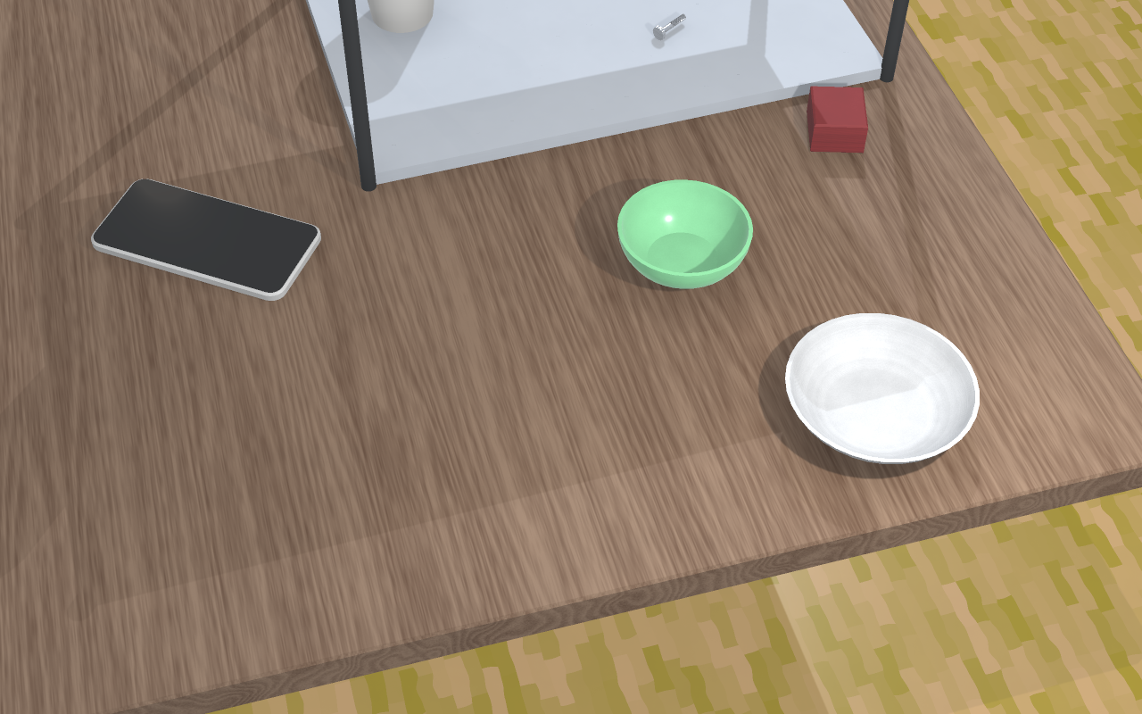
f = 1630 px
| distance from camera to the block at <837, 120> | 4.2 feet |
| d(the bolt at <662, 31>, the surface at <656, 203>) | 0.7 feet |
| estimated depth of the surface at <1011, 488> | 3.5 feet |
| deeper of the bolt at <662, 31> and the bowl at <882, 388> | the bolt |
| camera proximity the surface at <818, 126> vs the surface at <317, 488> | the surface at <317, 488> |
